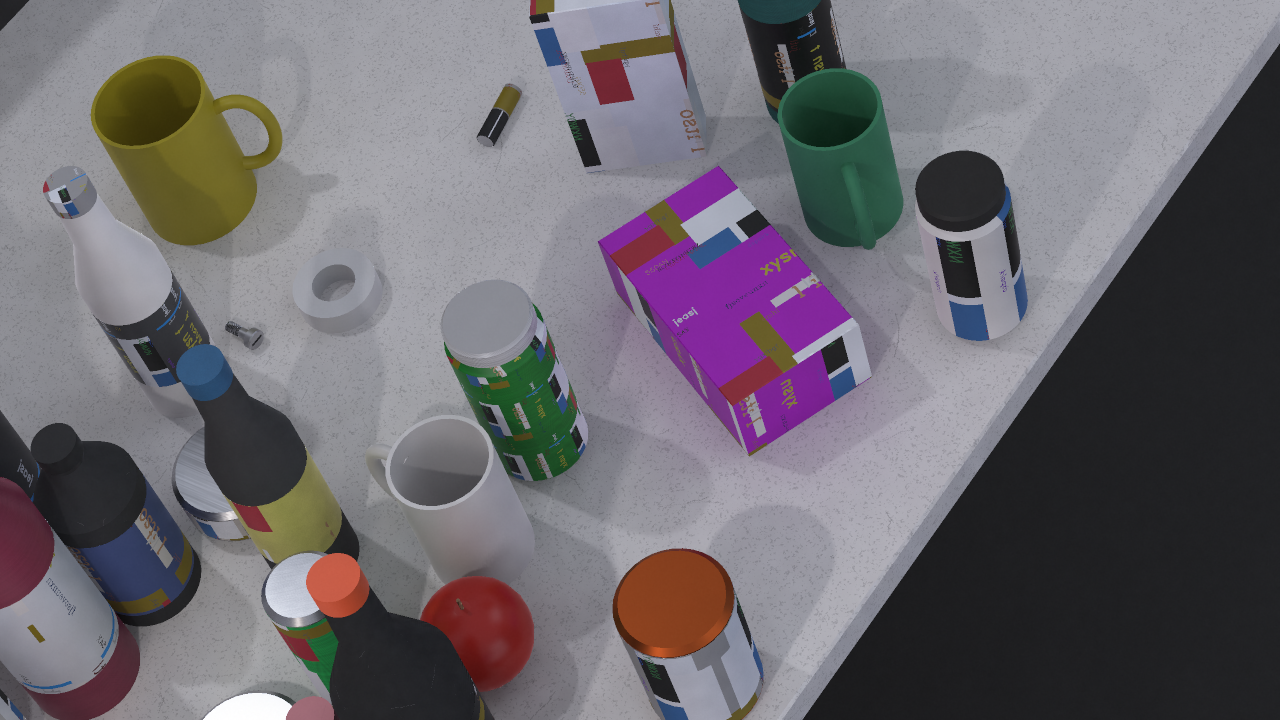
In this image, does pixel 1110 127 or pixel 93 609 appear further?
pixel 1110 127

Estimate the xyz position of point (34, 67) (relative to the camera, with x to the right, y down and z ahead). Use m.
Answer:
(-0.474, -0.229, 2.161)

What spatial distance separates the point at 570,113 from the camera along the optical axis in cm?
192.7

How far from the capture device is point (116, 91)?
1.98 metres

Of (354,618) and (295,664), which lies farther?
(295,664)

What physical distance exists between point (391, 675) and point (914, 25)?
71.5cm

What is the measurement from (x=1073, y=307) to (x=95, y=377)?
69.3 cm

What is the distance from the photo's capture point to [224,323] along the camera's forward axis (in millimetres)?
1976

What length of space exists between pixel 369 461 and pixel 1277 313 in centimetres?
125.8

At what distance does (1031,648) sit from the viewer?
2.59 meters

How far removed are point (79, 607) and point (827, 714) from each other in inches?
40.37

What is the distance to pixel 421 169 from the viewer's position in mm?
2018

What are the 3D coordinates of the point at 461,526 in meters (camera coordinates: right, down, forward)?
(-0.112, 0.105, 1.734)

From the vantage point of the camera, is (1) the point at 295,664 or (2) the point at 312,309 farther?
(2) the point at 312,309

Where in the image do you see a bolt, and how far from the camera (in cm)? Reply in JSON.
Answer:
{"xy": [245, 334], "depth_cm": 194.7}

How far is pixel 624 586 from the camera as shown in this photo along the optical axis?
5.424 feet

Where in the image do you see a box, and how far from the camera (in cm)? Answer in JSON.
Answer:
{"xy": [736, 310], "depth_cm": 180.9}

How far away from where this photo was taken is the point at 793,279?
5.948ft

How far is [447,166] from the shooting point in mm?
2014
